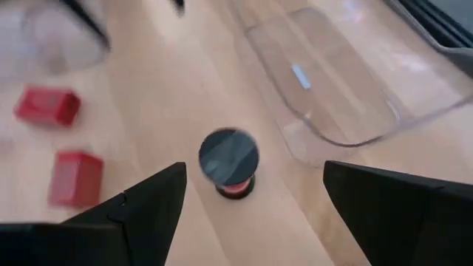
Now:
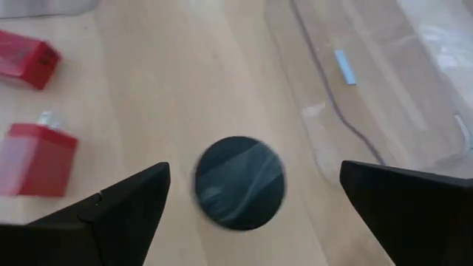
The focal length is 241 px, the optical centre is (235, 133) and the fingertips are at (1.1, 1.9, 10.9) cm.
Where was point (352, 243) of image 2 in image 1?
[325, 205]
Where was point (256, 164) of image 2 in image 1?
[237, 144]
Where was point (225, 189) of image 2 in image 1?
[219, 162]
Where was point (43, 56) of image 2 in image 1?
[69, 102]
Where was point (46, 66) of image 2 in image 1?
[71, 109]
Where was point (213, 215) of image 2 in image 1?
[214, 179]
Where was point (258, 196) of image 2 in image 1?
[241, 163]
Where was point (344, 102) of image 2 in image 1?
[303, 103]
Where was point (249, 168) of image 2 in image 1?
[233, 147]
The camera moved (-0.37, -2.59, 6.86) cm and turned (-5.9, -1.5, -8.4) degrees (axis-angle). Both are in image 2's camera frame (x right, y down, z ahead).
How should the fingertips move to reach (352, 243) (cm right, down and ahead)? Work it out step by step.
In image 1: (325, 205)
Lens distortion: small
Without the rotation = (325, 205) rotated by (5.9, 1.5, 8.4) degrees = (320, 192)
Parallax in y = 192 - 243 = -51 px
Pixels from centre = 192 - 133 = 59 px
Depth = (focal length × move down - pixels from centre × move ahead) / parallax = (241 × (-2.59) - 59 × 6.86) / (-51) = (-624.19 - 404.74) / (-51) = -1028.93 / (-51) = 20.2 cm
Right of the camera ≈ 9.9 cm
Down from the camera ≈ 9.4 cm
Offset = (right, down, depth) - fingertips = (9.9, 9.4, 20.2) - (1.1, 1.9, 10.9) = (8.8, 7.5, 9.3) cm
Between the fingers? no
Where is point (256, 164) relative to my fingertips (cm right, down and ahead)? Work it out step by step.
In image 1: (237, 144)
Lens distortion: small
Without the rotation = (237, 144) rotated by (5.9, 1.5, 8.4) degrees = (243, 120)
Parallax in y = 120 - 164 = -44 px
Pixels from centre = 120 - 133 = -13 px
Depth = (focal length × move down - pixels from centre × move ahead) / parallax = (241 × (-2.59) - (-13) × 6.86) / (-44) = (-624.19 - (-89.18)) / (-44) = -535.01 / (-44) = 12.2 cm
Right of the camera = (x - centre x) × depth / focal length = (256 - 235) × 12.2 / 241 = 1.1 cm
Down from the camera = (y - centre y) × depth / focal length = (164 - 133) × 12.2 / 241 = 1.6 cm
Offset = (right, down, depth) - fingertips = (1.1, 1.6, 12.2) - (1.1, 1.9, 10.9) = (0.0, -0.3, 1.3) cm
Between the fingers? maybe
